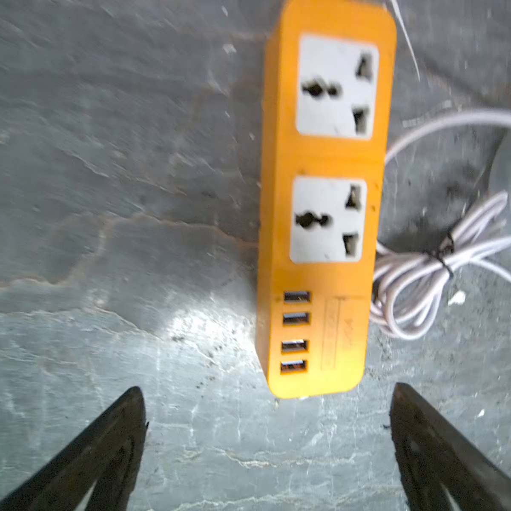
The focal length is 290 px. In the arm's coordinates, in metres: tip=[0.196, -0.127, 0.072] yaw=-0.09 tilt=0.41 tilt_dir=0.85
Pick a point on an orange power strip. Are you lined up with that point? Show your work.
Orange power strip: at (333, 41)
Going straight down, the gripper lands at: (239, 326)
Offset right in the picture ≈ 0.034 m
Offset up in the picture ≈ 0.123 m
Picture right, in the arm's axes = (cos(yaw), sin(yaw)) = (cos(-0.09), sin(-0.09)) = (0.996, -0.090)
Picture up, in the arm's axes = (-sin(yaw), cos(yaw)) = (0.090, 0.996)
Move = offset right * picture right + offset up * picture up = 0.034 * (0.996, -0.090) + 0.123 * (0.090, 0.996) = (0.045, 0.119) m
Target = tip + move = (0.196, -0.127) + (0.045, 0.119) = (0.241, -0.008) m
Length of the move = sqrt(0.045^2 + 0.119^2) = 0.127 m
Lined up (within 0.02 m)? 0.127 >= 0.02, so no
